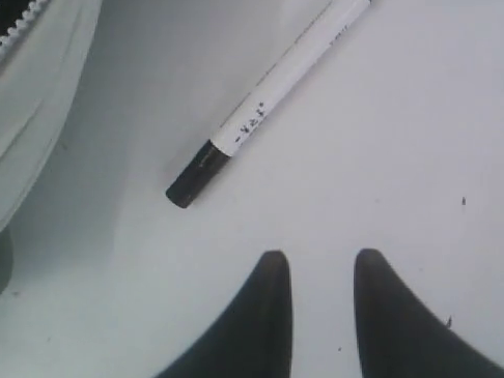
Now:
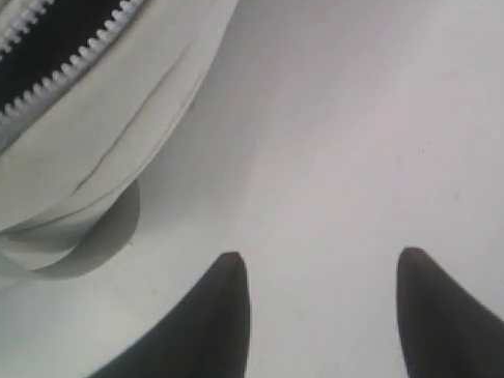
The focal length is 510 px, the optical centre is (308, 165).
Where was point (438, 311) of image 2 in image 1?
on the gripper
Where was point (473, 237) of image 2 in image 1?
[344, 233]
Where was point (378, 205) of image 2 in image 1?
[258, 216]
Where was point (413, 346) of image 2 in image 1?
on the gripper
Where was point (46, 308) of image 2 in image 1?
out of view
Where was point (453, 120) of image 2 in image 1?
[314, 131]
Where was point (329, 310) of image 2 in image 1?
hidden
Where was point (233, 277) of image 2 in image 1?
on the gripper
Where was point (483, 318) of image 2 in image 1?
on the gripper
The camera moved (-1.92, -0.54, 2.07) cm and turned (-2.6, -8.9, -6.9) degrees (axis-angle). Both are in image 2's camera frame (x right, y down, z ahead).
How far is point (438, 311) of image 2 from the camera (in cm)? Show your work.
In image 1: it moves with the camera, so can't triangulate
Depth ≈ 8.7 cm
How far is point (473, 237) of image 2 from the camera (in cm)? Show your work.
In image 1: (344, 233)
Lens distortion: small
Without the rotation = (344, 233) rotated by (2.6, 8.9, 6.9) degrees = (417, 220)
Disparity in x = 417 - 473 = -56 px
Pixels from centre = 417 - 308 = 109 px
Depth = (focal length × move right - pixels from centre × move ahead) / disparity = (510 × (-1.92) - 109 × 2.07) / (-56) = (-979.2 - 225.63) / (-56) = -1204.83 / (-56) = 21.5 cm
